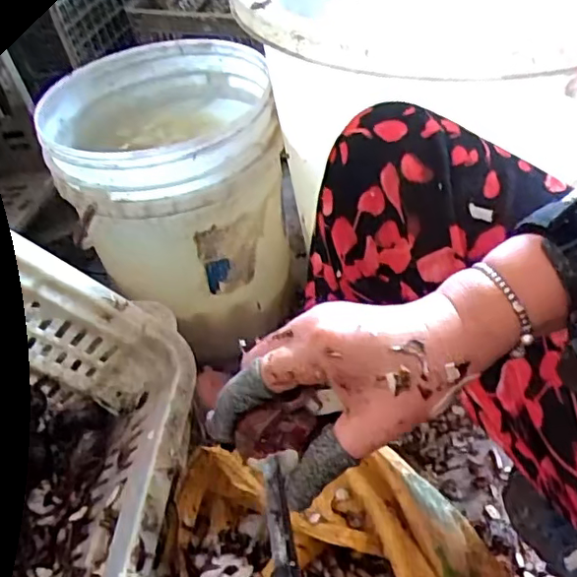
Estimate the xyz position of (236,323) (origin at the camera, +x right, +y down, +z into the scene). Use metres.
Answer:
(-0.072, 0.049, 0.846)

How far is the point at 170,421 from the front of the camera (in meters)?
0.446

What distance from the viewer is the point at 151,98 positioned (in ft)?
2.926

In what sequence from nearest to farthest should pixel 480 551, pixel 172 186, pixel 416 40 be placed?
pixel 480 551
pixel 172 186
pixel 416 40

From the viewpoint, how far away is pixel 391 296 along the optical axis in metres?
0.497

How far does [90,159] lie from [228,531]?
0.411 m

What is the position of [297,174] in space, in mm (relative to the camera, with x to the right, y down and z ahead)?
(11, -135, 715)

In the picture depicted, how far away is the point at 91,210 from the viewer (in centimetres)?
70.1

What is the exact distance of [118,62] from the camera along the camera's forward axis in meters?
0.851

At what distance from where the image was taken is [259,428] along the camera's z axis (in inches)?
12.05

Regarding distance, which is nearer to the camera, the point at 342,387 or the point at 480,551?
the point at 342,387

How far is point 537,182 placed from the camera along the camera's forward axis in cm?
42.2

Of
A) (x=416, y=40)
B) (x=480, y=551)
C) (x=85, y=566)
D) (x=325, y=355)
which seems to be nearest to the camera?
(x=325, y=355)

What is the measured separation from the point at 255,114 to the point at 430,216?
0.330 m

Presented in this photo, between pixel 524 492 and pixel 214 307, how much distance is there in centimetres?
47.5

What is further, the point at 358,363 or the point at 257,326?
the point at 257,326

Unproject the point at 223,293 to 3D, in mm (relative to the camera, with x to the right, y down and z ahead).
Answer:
(-88, 7, 808)

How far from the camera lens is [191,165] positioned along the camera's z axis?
0.668 metres

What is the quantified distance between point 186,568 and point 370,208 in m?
0.320

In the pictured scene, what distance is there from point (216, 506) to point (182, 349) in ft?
0.496

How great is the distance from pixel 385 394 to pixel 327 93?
1.095ft

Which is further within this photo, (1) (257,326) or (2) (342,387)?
(1) (257,326)

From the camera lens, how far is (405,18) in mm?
924
